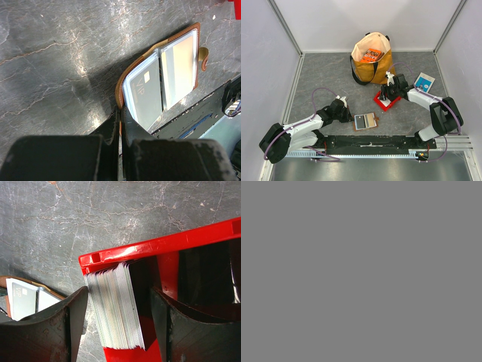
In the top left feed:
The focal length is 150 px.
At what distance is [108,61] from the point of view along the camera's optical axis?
5.58 inches

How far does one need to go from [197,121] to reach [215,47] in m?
0.159

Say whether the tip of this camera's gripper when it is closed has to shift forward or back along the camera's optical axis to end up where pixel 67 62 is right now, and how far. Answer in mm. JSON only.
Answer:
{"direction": "back", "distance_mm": 29}

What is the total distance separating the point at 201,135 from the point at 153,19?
12.60 inches

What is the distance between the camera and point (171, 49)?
16.8 centimetres

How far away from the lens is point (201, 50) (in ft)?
0.681

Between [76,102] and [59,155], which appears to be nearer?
[59,155]

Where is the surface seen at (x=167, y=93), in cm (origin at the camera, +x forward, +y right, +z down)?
(19.3, 5.9, 0.3)

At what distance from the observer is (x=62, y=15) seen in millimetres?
106

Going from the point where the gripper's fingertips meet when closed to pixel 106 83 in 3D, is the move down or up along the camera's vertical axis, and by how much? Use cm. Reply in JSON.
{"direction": "up", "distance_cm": 2.7}

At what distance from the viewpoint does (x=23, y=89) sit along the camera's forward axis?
0.109 m

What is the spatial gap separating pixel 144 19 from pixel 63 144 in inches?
5.75

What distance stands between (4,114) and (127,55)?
4.55 inches

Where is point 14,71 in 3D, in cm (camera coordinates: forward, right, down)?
(10.1, -7.5, -1.4)

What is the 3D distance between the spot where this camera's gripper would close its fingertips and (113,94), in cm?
2.1

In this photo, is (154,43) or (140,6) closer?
(140,6)

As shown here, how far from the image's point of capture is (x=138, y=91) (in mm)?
150

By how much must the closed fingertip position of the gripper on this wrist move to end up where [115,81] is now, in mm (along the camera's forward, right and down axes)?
(6, -6, -29)

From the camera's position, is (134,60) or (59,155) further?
(134,60)

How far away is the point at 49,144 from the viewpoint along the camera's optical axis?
0.033 meters

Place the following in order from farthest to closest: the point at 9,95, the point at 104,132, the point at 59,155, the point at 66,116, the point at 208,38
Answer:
the point at 208,38, the point at 66,116, the point at 9,95, the point at 104,132, the point at 59,155

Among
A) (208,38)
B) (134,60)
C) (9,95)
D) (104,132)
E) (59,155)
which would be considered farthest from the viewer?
(208,38)

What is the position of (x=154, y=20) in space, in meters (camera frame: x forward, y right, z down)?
(0.156, 0.034, -0.074)

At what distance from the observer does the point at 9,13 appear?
3.53 inches

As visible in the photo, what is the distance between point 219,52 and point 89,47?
0.253 meters

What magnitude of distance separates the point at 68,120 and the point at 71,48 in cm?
6.7

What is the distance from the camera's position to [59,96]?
12.6 cm
